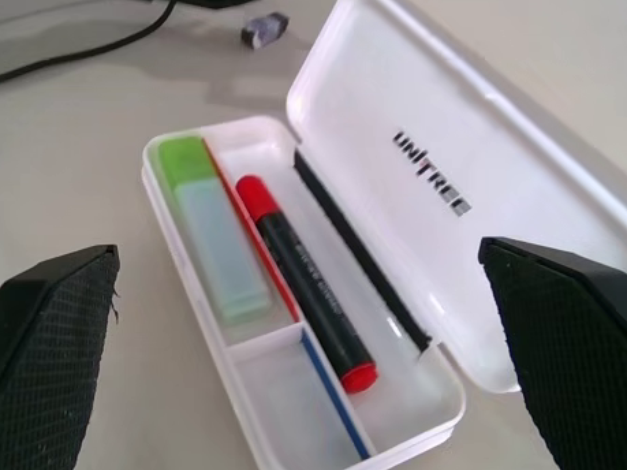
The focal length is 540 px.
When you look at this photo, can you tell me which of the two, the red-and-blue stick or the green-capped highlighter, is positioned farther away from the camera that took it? It's the green-capped highlighter.
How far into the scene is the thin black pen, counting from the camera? The depth is 26.9 centimeters.
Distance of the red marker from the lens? It's 24.4 centimeters away.
